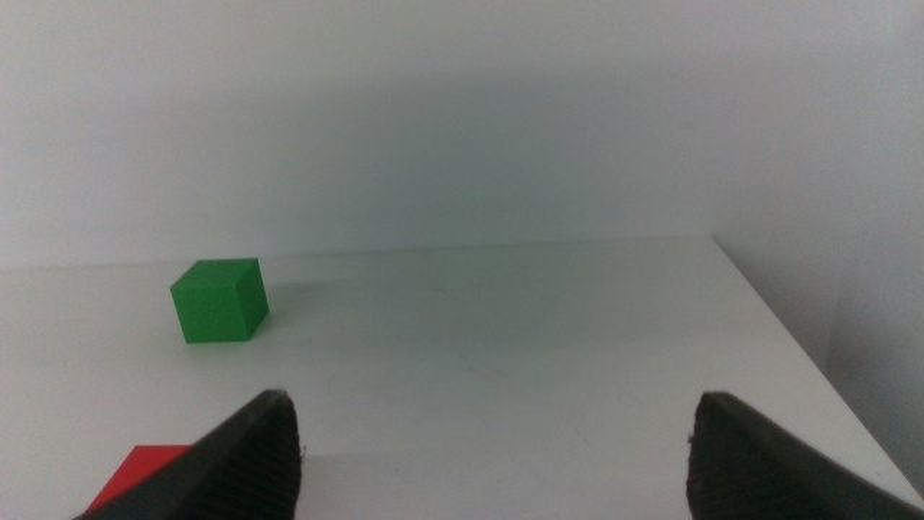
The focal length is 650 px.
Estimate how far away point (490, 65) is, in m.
0.594
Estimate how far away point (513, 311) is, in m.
0.541
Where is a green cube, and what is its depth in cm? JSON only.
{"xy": [218, 301], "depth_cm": 50.8}
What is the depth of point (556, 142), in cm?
62.1
